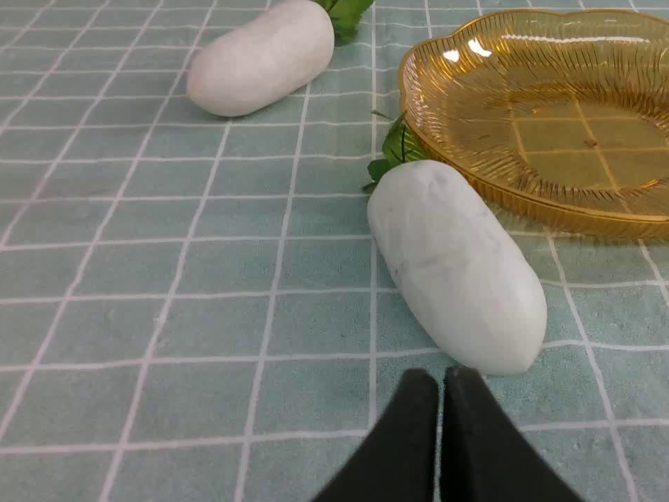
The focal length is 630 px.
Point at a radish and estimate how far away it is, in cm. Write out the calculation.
Location: (464, 277)
Endpoints: (409, 306), (506, 233)
Span in pixels = √((506 − 409)² + (306 − 233)²) = 121 px
Physical span ≈ 5.1 cm
Distance = focal length × physical span ÷ span in pixels = 630 × 5.1 ÷ 121 = 26.6 cm
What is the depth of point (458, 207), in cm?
26.8
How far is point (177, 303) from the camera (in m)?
0.293
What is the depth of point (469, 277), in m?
0.246
